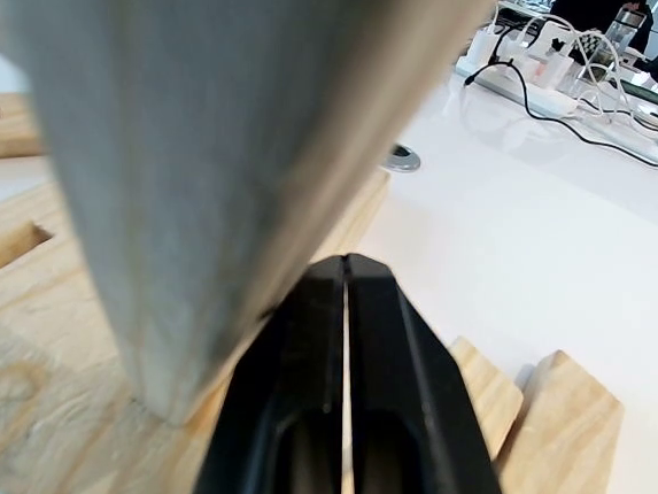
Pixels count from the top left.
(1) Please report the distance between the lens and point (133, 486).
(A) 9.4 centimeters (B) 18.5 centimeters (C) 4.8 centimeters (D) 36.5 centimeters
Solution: (A) 9.4 centimeters
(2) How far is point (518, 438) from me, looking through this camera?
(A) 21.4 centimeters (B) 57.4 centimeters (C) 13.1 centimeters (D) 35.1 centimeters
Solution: (C) 13.1 centimeters
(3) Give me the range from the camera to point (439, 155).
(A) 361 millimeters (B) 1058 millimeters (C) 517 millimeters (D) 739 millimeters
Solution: (A) 361 millimeters
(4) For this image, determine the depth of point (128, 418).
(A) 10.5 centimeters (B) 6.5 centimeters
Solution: (A) 10.5 centimeters
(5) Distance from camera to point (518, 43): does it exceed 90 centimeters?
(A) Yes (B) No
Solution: (B) No
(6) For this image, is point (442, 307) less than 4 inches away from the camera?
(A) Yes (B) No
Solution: (B) No
